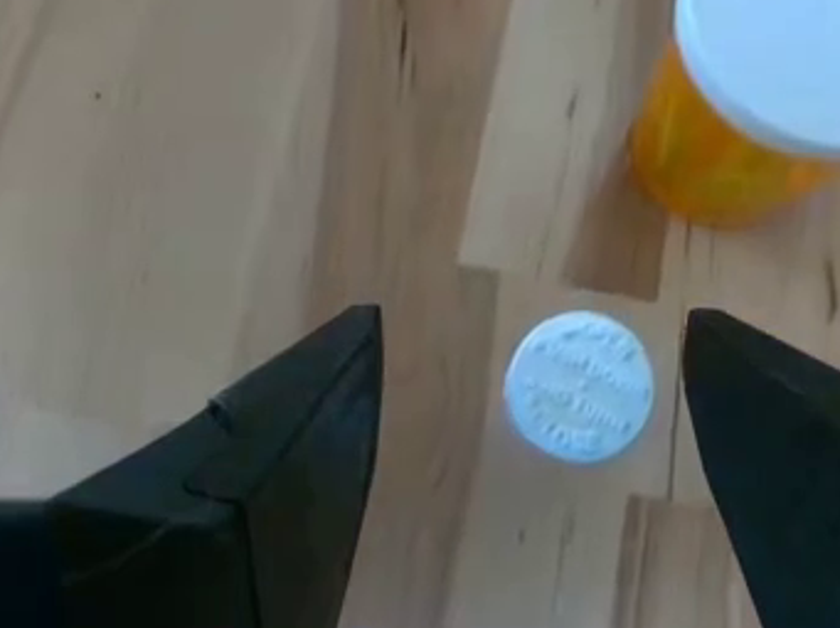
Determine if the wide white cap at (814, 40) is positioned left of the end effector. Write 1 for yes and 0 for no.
0
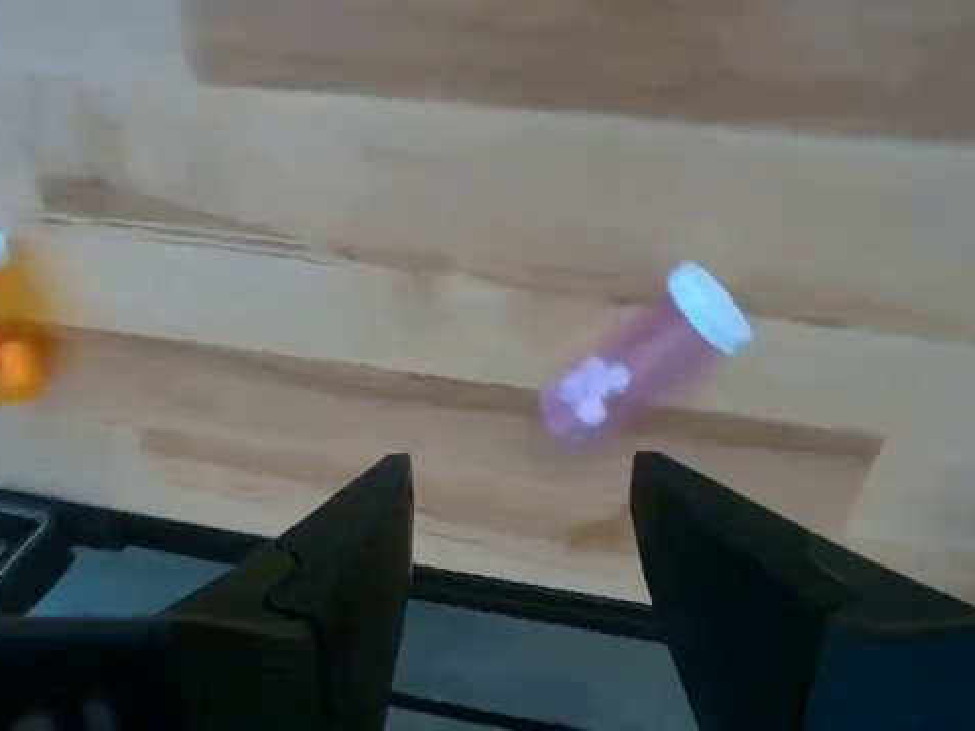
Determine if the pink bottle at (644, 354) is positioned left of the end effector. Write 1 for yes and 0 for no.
0
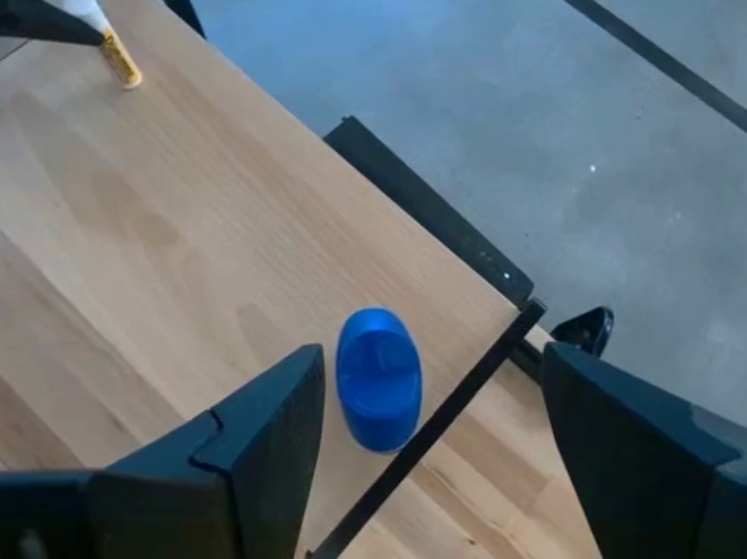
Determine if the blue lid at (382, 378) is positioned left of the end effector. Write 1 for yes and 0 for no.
1
